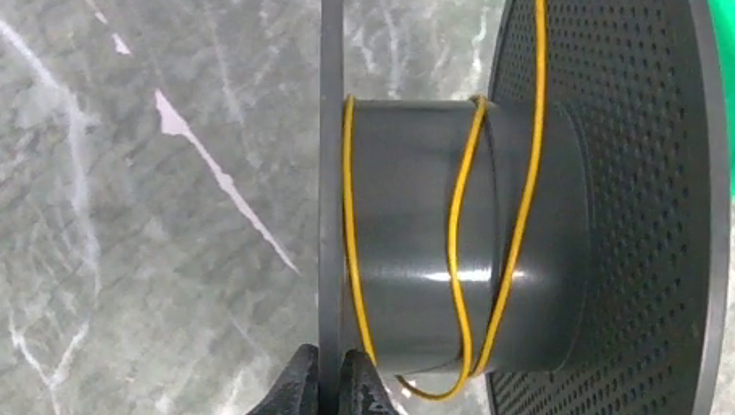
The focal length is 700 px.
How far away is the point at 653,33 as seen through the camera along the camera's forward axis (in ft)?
0.48

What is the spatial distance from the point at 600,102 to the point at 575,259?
0.124 ft

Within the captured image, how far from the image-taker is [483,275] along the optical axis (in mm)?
173

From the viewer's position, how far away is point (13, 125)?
29.1cm

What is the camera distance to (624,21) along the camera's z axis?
16.0cm

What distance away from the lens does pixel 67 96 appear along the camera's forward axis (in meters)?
0.30

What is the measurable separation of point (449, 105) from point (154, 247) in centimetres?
16.7

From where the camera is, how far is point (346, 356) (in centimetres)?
13.3

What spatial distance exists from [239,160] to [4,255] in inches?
4.15

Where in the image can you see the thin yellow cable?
(348,220)

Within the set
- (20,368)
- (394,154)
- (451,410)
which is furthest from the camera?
(451,410)

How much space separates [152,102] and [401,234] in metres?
0.18

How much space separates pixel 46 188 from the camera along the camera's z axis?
0.955 ft

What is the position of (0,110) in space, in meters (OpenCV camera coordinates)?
(-0.151, -0.039, 0.291)

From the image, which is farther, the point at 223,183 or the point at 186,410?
the point at 223,183

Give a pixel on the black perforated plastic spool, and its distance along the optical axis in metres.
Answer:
(613, 197), 0.161 metres

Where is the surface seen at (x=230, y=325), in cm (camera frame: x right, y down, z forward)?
(-6.1, 5.2, 30.5)

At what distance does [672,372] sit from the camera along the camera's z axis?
5.12 inches
